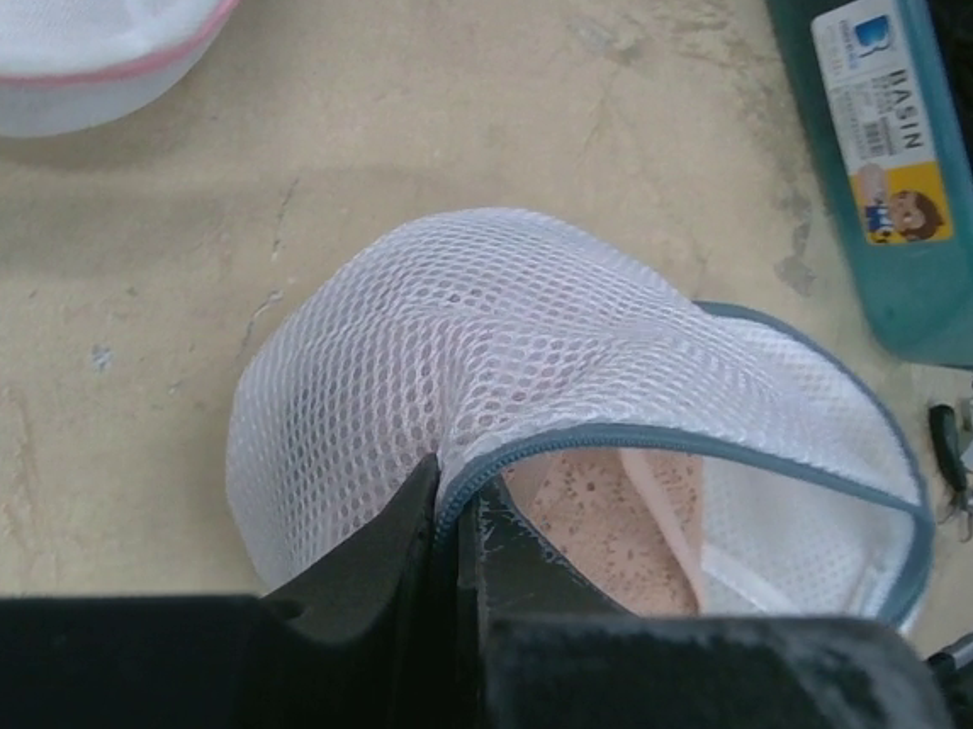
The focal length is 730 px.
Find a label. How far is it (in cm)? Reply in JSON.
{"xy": [870, 75], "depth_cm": 35.7}
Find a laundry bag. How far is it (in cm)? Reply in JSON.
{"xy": [494, 347], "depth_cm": 15.9}
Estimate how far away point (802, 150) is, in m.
0.41
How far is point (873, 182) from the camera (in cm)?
38.2
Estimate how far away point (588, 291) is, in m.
0.18
